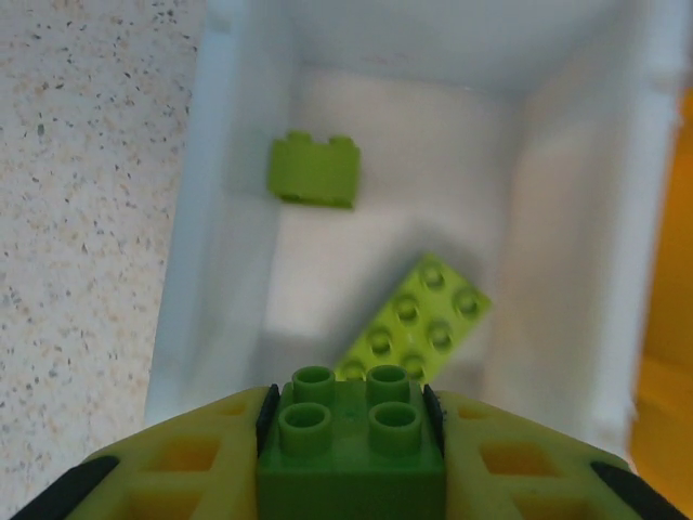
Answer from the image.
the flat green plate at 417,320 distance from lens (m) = 0.160
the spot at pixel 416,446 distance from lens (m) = 0.071
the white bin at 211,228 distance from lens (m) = 0.116
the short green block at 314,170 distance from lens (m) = 0.149
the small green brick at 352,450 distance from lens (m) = 0.071
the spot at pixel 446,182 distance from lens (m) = 0.181
